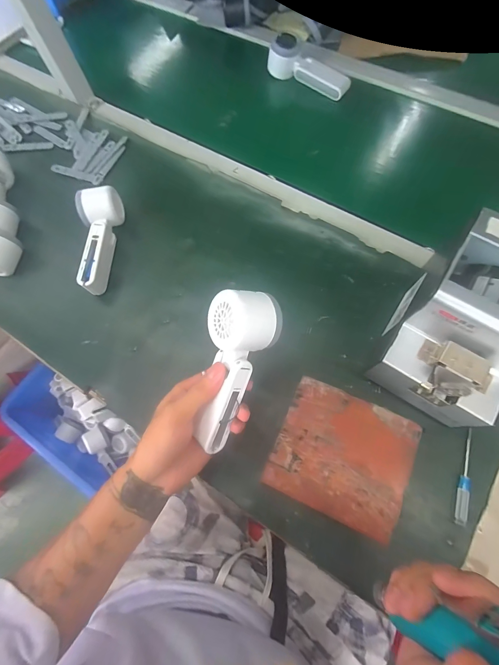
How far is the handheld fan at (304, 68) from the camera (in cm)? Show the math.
Edge pixels: (269, 46), (340, 100)
Real size ≈ 16.9 cm
Size in the image = √((340 - 269)² + (100 - 46)²) = 89 px
Focal length ≈ 310 px
Depth = focal length · real size / size in the image = 310 · 16.9 / 89 = 58.9 cm
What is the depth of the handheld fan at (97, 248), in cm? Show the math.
Edge pixels: (99, 186), (101, 295)
Real size ≈ 16.3 cm
Size in the image = √((101 - 99)² + (295 - 186)²) = 109 px
Depth = focal length · real size / size in the image = 310 · 16.3 / 109 = 46.4 cm
